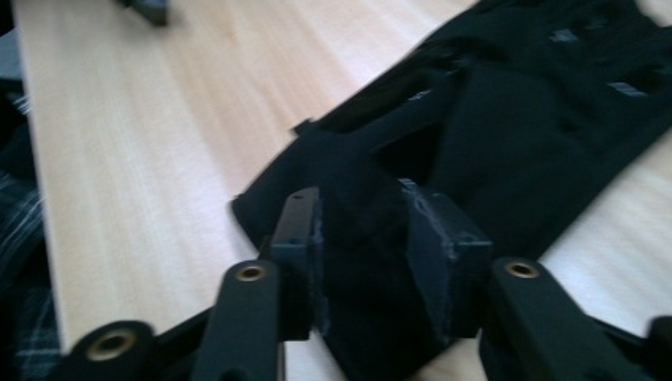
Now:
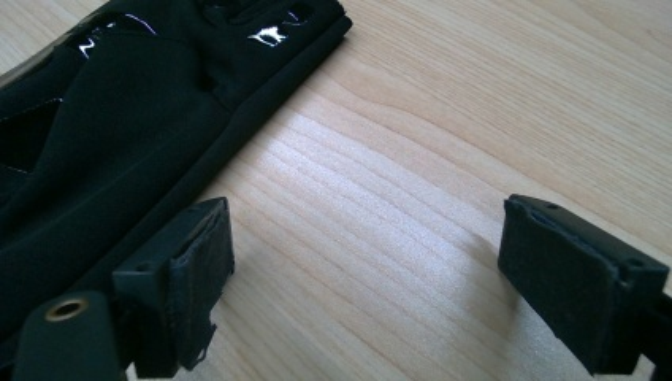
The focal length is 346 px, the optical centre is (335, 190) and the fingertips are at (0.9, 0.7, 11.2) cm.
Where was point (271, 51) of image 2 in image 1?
[635, 101]
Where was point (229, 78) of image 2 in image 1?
[590, 122]
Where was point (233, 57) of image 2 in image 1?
[597, 100]
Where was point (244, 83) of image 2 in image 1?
[613, 130]
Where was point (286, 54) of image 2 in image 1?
[650, 107]
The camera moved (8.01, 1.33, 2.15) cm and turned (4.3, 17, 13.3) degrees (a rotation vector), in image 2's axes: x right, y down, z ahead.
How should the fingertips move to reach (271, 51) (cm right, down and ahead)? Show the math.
In image 1: (635, 101)
Lens distortion: small
Corrected for the turn = (635, 101) rotated by (-4.3, -17, -13.3) degrees = (466, 97)
Parallax in x = 466 - 271 = 195 px
Pixels from centre = 466 - 335 = 131 px
Depth = (focal length * move right - pixels from centre * move ahead) / parallax = (346 * 8.01 - 131 * 2.15) / 195 = (2771.46 - 281.65) / 195 = 2489.81 / 195 = 12.8 cm
Right of the camera = (x - centre x) * depth / focal length = (271 - 335) * 12.8 / 346 = -2.4 cm
Down from the camera = (y - centre y) * depth / focal length = (51 - 190) * 12.8 / 346 = -5.1 cm
Offset = (right, down, depth) - fingertips = (-2.4, -5.1, 12.8) - (0.9, 0.7, 11.2) = (-3.3, -5.8, 1.6) cm
Between the fingers? no
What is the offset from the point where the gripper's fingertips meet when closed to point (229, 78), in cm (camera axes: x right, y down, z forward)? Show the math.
In image 1: (590, 122)
Lens distortion: small
Corrected for the turn = (590, 122) rotated by (-4.3, -17, -13.3) degrees = (440, 119)
Parallax in x = 440 - 229 = 211 px
Pixels from centre = 440 - 335 = 105 px
Depth = (focal length * move right - pixels from centre * move ahead) / parallax = (346 * 8.01 - 105 * 2.15) / 211 = (2771.46 - 225.75) / 211 = 2545.71 / 211 = 12.1 cm
Right of the camera = (x - centre x) * depth / focal length = (229 - 335) * 12.1 / 346 = -3.7 cm
Down from the camera = (y - centre y) * depth / focal length = (78 - 190) * 12.1 / 346 = -3.9 cm
Offset = (right, down, depth) - fingertips = (-3.7, -3.9, 12.1) - (0.9, 0.7, 11.2) = (-4.6, -4.6, 0.9) cm
Between the fingers? no
